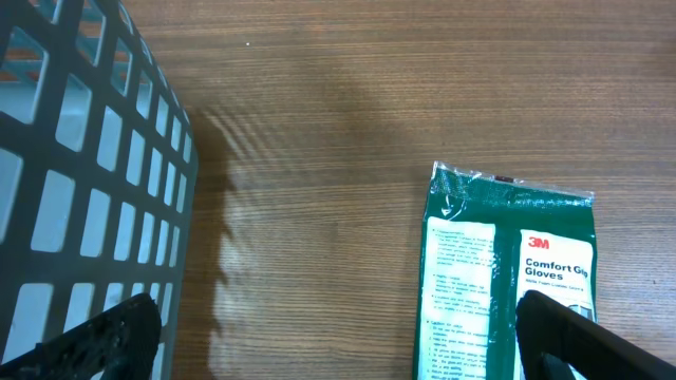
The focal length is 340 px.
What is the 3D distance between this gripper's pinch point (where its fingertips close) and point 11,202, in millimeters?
104

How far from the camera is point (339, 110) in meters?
0.31

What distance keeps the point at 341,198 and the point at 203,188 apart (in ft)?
0.38

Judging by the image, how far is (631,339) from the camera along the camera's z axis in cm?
25.6

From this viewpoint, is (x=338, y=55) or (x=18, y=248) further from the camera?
(x=338, y=55)

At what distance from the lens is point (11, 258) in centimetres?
10.4

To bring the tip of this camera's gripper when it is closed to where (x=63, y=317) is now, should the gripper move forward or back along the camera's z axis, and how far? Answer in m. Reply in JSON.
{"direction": "forward", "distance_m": 0.028}

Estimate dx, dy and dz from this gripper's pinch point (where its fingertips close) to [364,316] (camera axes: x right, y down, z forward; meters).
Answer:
(0.020, 0.062, 0.166)

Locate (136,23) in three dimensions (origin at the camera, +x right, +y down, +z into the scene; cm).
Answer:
(-20.0, -16.5, 33.3)

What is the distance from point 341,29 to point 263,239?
0.21m

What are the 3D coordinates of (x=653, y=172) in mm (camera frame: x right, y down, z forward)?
(269, -16, 291)

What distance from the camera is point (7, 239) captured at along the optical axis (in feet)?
0.34

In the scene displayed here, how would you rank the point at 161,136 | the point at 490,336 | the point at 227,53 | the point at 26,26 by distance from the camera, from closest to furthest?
1. the point at 26,26
2. the point at 161,136
3. the point at 490,336
4. the point at 227,53

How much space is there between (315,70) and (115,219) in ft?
0.72

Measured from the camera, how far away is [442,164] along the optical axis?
29.4 centimetres

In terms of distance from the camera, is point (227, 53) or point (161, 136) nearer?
point (161, 136)

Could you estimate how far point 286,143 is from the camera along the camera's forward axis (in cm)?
29.9

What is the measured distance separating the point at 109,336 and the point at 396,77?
0.30 m

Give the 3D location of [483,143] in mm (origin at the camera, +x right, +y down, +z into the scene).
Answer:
(125, -42, 299)

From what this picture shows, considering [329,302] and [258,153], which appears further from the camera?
[258,153]

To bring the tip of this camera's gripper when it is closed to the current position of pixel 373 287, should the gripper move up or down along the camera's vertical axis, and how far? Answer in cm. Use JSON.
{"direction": "down", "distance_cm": 4.1}

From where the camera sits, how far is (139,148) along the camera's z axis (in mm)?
177

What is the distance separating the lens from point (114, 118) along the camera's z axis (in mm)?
170

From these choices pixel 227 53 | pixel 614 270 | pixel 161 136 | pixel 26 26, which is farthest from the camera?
pixel 227 53

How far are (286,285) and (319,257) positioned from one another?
0.03 metres

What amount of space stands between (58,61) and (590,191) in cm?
35.5

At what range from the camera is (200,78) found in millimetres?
317
